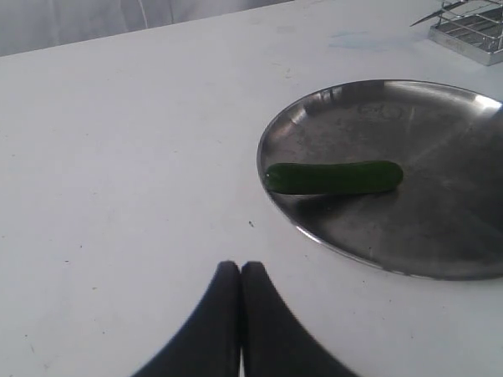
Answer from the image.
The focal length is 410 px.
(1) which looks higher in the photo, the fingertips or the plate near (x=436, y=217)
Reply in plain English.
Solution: In the photo, the plate near (x=436, y=217) appears higher than the fingertips.
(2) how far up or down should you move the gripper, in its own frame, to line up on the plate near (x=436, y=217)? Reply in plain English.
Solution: Move 5.8 centimetres down.
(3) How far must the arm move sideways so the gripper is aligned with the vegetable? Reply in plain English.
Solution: Roughly 7.6 centimetres to the right for the vegetable.
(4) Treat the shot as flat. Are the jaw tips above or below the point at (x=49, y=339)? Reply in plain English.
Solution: In the shot, the jaw tips are above the point at (x=49, y=339).
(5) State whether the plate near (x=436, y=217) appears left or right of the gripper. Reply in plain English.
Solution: Going by the photo, right.
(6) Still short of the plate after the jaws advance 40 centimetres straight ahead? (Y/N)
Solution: N.
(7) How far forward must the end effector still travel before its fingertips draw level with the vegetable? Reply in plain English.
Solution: The vegetable is 19.7 centimetres ahead.
